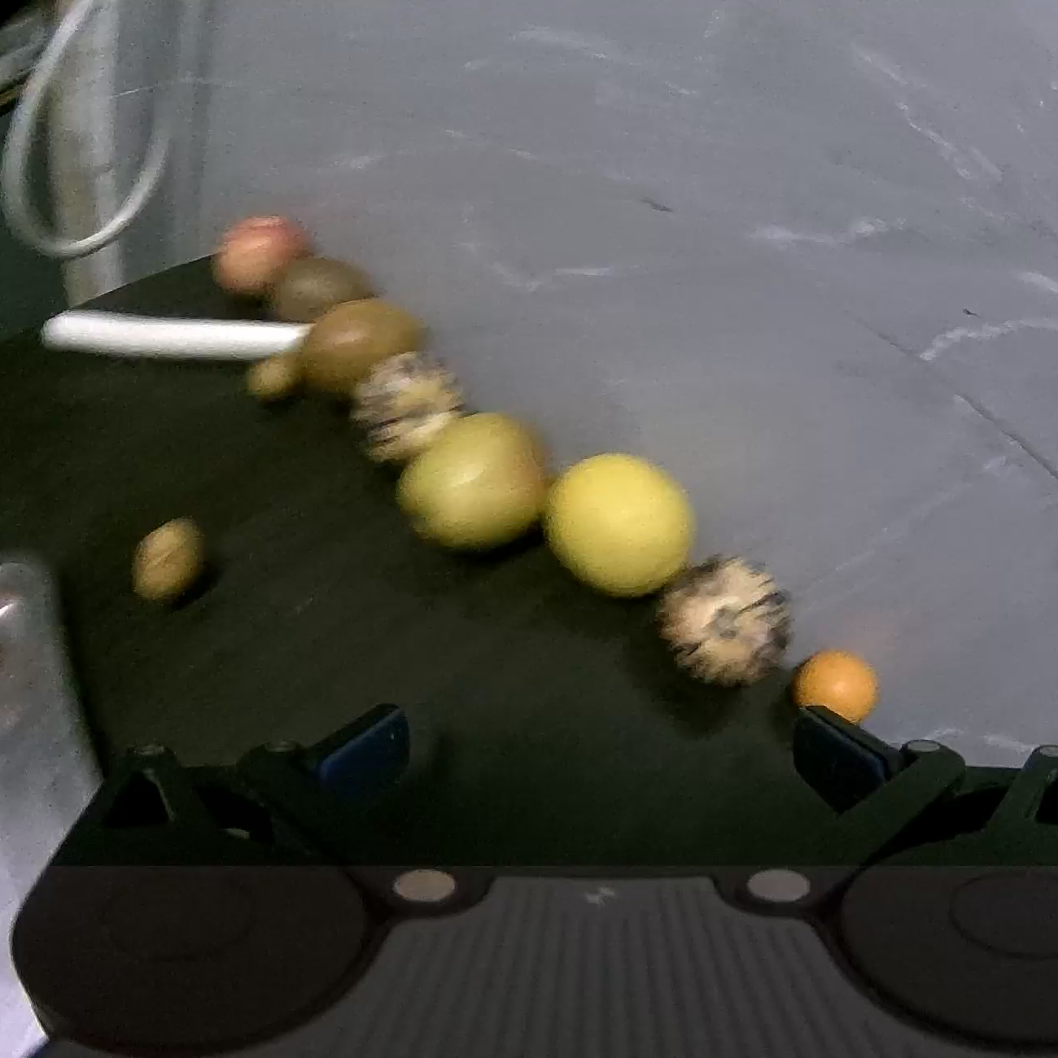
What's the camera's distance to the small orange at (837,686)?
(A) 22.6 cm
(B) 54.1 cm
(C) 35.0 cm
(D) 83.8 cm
(A)
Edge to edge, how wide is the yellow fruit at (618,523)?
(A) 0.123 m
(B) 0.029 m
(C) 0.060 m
(C)
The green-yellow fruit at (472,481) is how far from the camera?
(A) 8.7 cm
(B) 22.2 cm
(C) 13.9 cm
(B)
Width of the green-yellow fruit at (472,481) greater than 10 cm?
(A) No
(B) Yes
(A)
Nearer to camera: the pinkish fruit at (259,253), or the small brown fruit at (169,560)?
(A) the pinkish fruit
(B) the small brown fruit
(B)
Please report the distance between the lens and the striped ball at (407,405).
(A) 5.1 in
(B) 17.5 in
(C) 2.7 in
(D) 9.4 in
(D)
